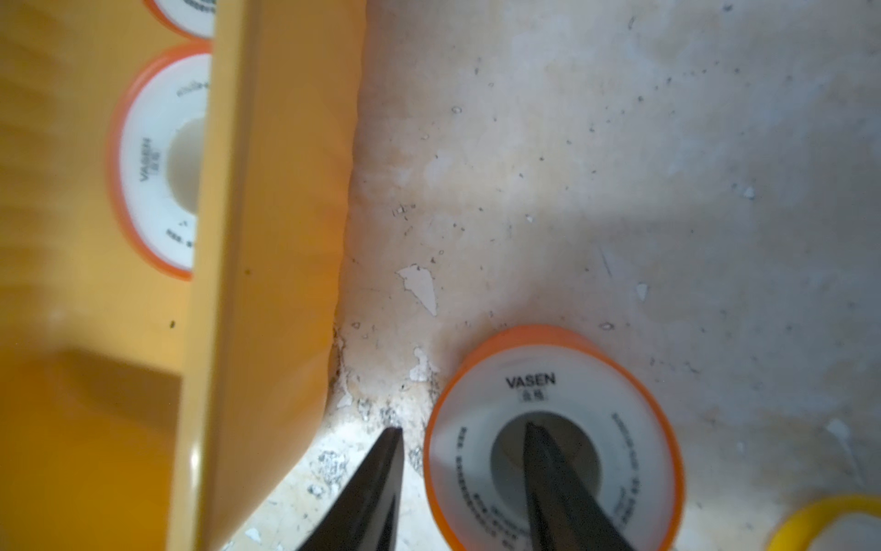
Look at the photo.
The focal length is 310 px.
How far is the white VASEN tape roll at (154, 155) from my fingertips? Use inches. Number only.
5.1
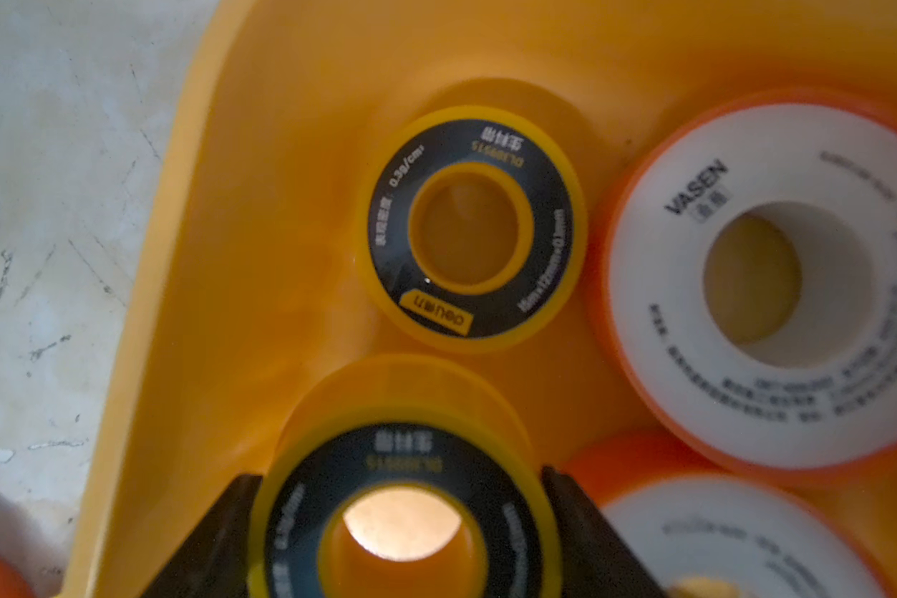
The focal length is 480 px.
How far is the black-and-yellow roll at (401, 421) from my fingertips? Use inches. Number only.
1.2
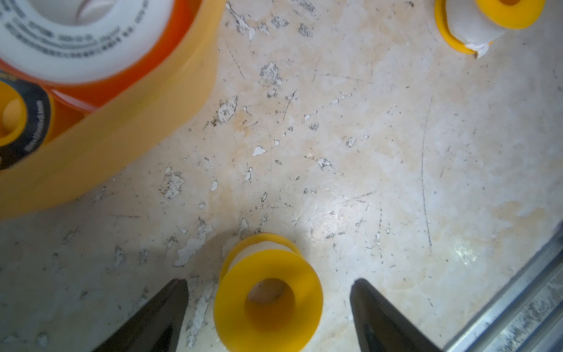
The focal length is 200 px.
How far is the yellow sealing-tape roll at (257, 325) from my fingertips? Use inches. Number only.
1.0
